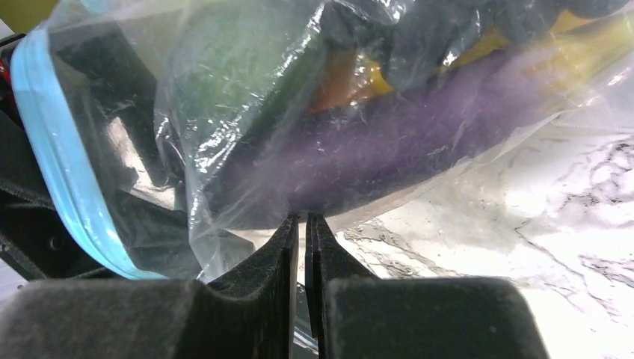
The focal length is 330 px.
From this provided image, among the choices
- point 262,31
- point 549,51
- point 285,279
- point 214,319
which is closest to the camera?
point 214,319

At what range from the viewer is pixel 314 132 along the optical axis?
13.5 centimetres

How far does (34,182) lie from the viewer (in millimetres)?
121

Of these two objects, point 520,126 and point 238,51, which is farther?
point 520,126

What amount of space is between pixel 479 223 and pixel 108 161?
19.9 centimetres

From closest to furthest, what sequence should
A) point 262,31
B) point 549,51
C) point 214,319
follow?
point 214,319 < point 262,31 < point 549,51

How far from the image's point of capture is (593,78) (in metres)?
0.144

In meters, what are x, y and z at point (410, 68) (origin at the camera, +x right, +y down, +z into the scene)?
(0.038, -0.047, 0.134)

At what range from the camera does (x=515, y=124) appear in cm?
15.3

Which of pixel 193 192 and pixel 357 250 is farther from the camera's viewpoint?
pixel 357 250

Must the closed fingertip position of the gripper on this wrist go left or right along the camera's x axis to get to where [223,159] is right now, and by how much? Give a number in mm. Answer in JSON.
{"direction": "left", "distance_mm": 31}

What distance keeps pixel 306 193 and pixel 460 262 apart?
131 millimetres

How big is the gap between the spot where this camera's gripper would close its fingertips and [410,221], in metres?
0.107

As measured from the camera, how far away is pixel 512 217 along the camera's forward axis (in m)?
0.185

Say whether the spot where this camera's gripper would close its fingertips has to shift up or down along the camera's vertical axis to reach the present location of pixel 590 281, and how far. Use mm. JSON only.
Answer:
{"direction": "down", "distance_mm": 34}

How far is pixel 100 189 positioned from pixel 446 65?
0.150 metres

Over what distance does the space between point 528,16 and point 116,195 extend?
191mm

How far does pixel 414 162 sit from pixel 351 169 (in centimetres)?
3.0

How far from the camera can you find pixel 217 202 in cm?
13.4

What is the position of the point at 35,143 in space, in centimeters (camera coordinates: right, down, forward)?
(-10.9, -1.4, 12.3)

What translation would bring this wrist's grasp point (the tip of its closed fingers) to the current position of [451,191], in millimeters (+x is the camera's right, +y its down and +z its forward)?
(91, -12, 55)

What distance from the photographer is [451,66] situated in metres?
0.138

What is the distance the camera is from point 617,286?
0.162m

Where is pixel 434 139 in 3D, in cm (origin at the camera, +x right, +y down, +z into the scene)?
(5.0, -1.9, 14.2)

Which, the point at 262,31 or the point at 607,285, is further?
the point at 607,285

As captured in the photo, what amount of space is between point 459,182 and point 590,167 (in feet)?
0.208

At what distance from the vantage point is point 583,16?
0.444ft
